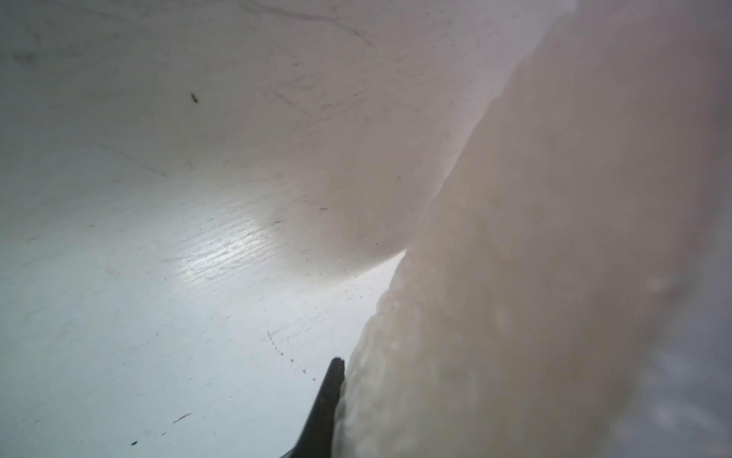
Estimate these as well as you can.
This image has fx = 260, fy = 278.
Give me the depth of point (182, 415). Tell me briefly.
Looking through the camera, point (182, 415) is about 16.0 cm away.

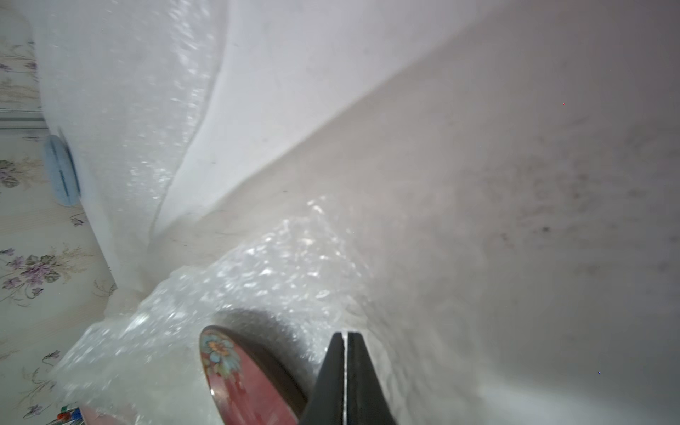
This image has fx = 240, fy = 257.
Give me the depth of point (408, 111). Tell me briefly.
Looking through the camera, point (408, 111) is about 7.9 cm away.

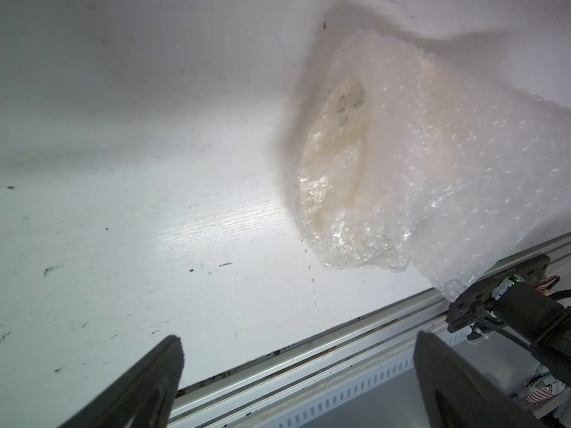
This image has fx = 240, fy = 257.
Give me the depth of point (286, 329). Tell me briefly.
Looking through the camera, point (286, 329) is about 24.9 cm away.

